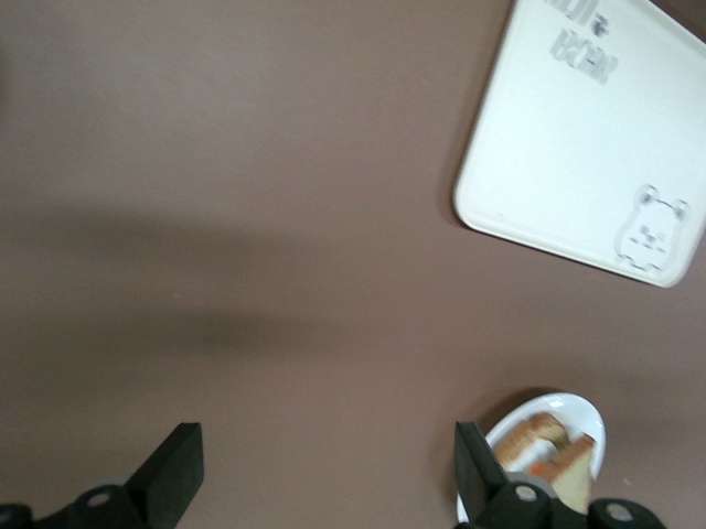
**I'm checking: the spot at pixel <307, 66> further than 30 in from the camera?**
Nope.

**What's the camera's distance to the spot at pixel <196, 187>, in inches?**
I'd say 12.7 in.

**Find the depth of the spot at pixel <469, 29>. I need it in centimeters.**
37.1 cm or so.

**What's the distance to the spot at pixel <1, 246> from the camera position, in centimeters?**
It's roughly 28.6 cm from the lens.

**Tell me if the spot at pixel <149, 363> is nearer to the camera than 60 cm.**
Yep.

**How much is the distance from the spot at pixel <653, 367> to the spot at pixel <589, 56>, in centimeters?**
It comes to 45.0 cm.

